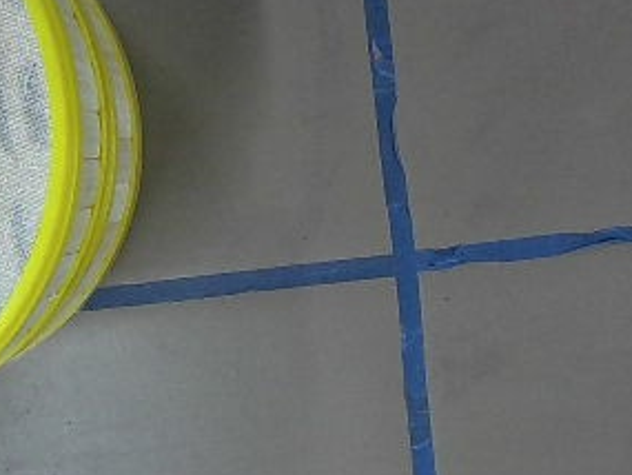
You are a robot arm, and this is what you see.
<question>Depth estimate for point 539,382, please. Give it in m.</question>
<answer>0.462</answer>
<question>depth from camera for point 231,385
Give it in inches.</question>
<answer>18.2</answer>
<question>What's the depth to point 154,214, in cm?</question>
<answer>45.7</answer>
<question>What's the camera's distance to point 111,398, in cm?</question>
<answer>46.4</answer>
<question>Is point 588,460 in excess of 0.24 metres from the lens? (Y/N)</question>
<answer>Y</answer>
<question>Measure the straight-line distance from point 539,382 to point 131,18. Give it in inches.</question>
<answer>9.5</answer>
